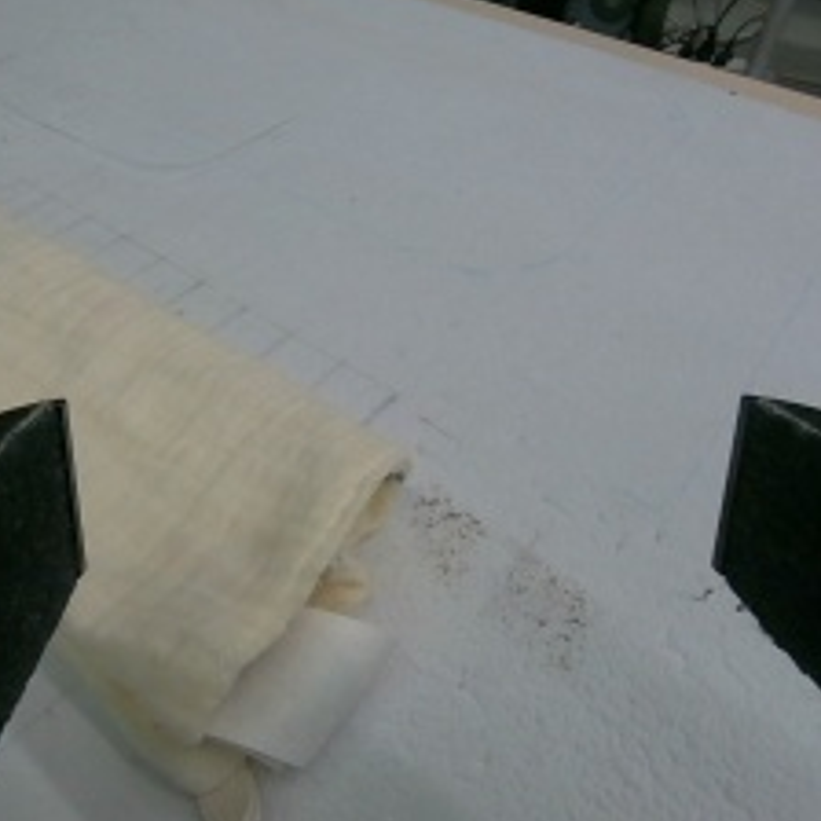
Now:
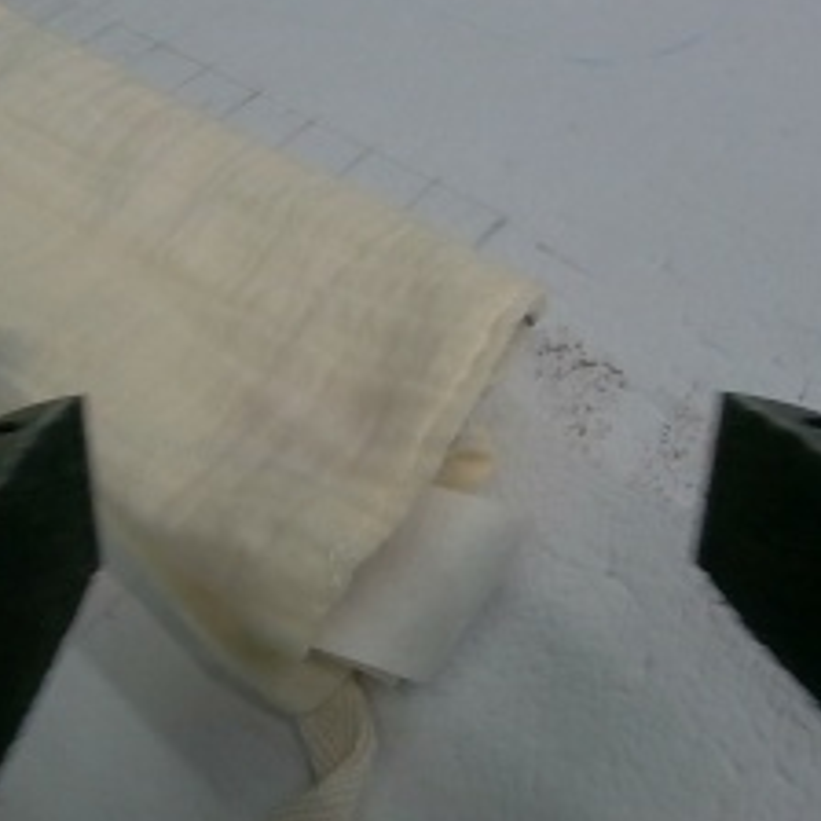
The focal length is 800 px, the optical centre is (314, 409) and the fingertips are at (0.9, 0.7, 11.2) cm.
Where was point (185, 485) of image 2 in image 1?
[114, 604]
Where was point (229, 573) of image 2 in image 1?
[143, 673]
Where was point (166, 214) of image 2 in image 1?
[114, 382]
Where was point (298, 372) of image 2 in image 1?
[210, 515]
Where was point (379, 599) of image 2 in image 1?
[265, 697]
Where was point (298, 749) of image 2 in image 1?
out of view
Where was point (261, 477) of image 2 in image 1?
[174, 598]
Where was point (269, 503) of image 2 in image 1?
[178, 618]
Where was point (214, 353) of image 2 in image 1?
[145, 498]
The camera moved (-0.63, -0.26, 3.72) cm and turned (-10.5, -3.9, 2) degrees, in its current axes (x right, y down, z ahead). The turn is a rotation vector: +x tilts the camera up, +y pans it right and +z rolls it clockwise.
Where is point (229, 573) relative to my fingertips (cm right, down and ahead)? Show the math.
Same point in image 1: (143, 673)
Lens distortion: small
Without the rotation = (143, 673) rotated by (10.5, 3.9, -2) degrees = (212, 520)
Shift in y = 520 − 573 = -53 px
Pixels from centre = 520 − 409 = 111 px
Depth = (focal length × move down − pixels from centre × move ahead) / shift = (800 × (-0.26) − 111 × 3.72) / (-53) = (-208 − 412.92) / (-53) = -620.92 / (-53) = 11.7 cm
Right of the camera = (x − centre x) × depth / focal length = (229 − 314) × 11.7 / 800 = -1.2 cm
Down from the camera = (y − centre y) × depth / focal length = (573 − 409) × 11.7 / 800 = 2.4 cm
From the fingertips = (right, down, depth) − fingertips = (-1.2, 2.4, 11.7) − (0.9, 0.7, 11.2) = (-2.1, 1.7, 0.5) cm
Between the fingers? no
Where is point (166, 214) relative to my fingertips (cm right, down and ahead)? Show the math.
Same point in image 1: (114, 382)
Lens distortion: small
Without the rotation = (114, 382) rotated by (10.5, 3.9, -2) degrees = (164, 240)
Shift in y = 240 − 214 = 26 px
Pixels from centre = 240 − 409 = -169 px
Depth = (focal length × move down − pixels from centre × move ahead) / shift = (800 × (-0.26) − (-169) × 3.72) / 26 = (-208 − (-628.68)) / 26 = 420.68 / 26 = 16.2 cm
Right of the camera = (x − centre x) × depth / focal length = (166 − 314) × 16.2 / 800 = -3.0 cm
Down from the camera = (y − centre y) × depth / focal length = (214 − 409) × 16.2 / 800 = -3.9 cm
From the fingertips = (right, down, depth) − fingertips = (-3.0, -3.9, 16.2) − (0.9, 0.7, 11.2) = (-3.9, -4.6, 5.0) cm
Between the fingers? no
